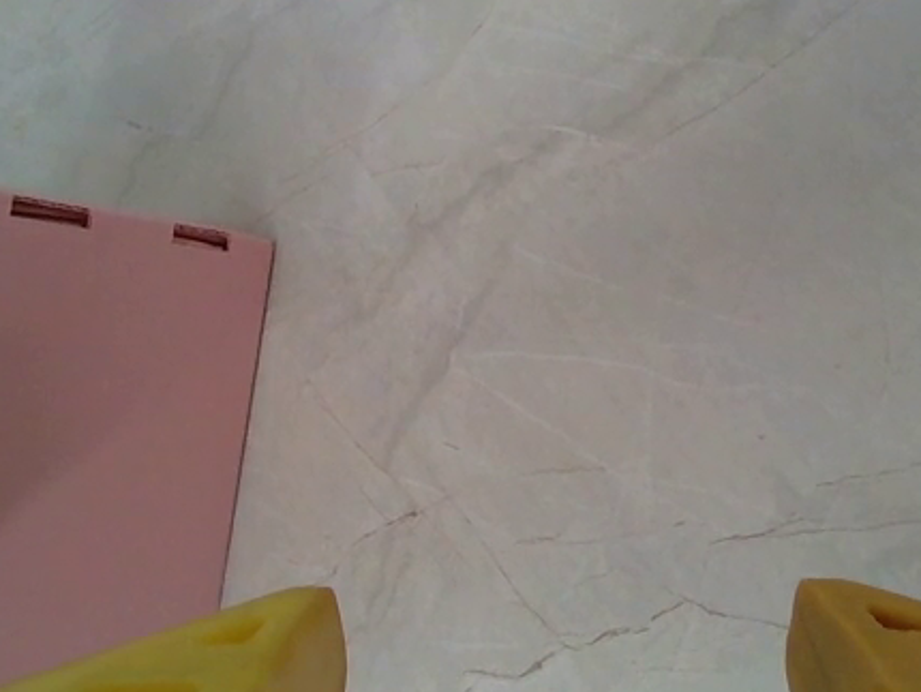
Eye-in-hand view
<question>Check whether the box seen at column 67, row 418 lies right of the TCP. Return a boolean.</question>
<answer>False</answer>
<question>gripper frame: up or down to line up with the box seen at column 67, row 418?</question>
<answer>The gripper should go down.</answer>
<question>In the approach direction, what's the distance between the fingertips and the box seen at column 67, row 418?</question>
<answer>I'd say 0.117 metres.</answer>
